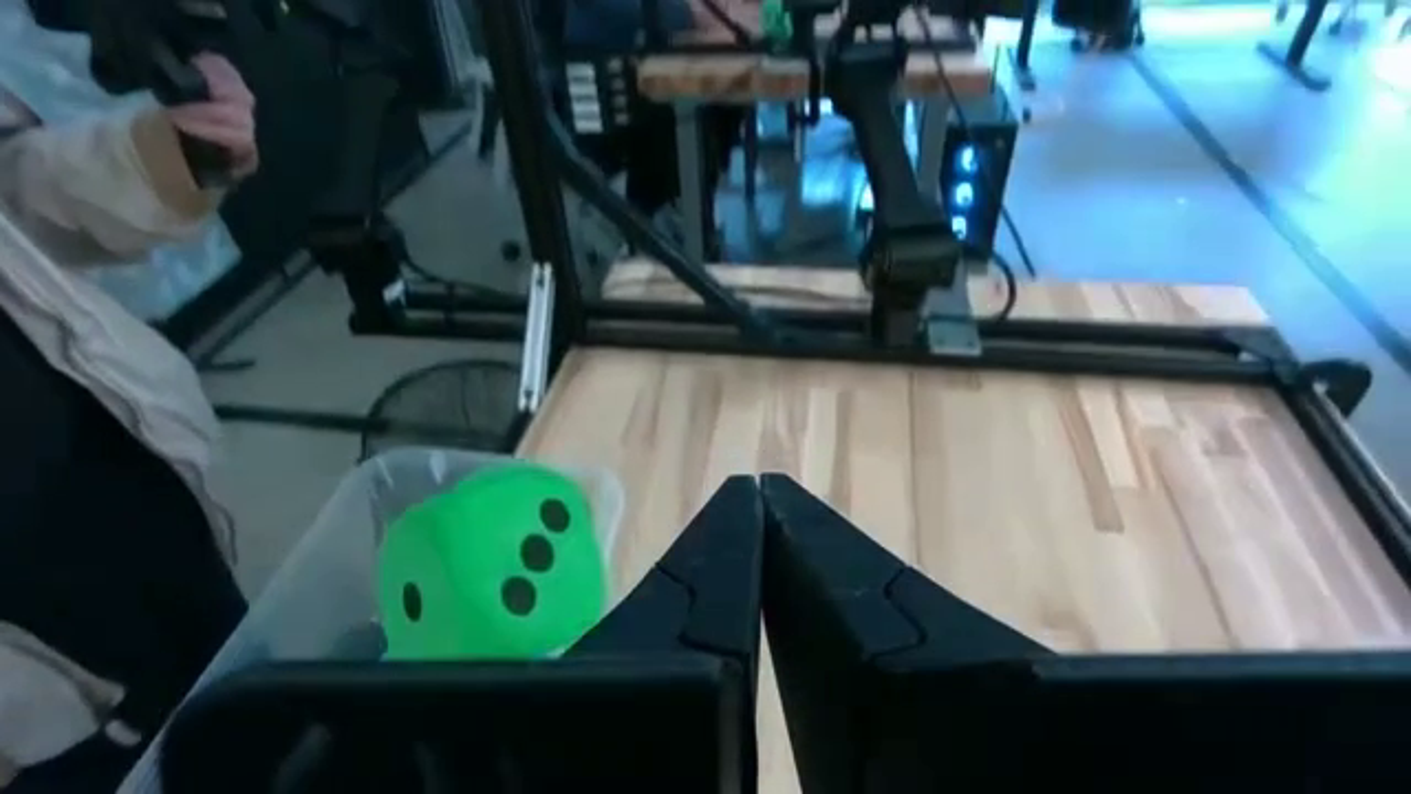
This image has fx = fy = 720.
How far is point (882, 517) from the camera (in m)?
0.605
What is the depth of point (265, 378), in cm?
217.9
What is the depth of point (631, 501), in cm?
63.5
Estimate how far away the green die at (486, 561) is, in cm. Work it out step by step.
Physical size ~ 9.9 cm
Opposite edges: (379, 564), (599, 558)
Size in the image = sqrt((599 - 379)**2 + (564 - 558)**2) = 220 px
Depth = focal length * physical size / size in the image = 720 * 9.9 / 220 = 32.4 cm
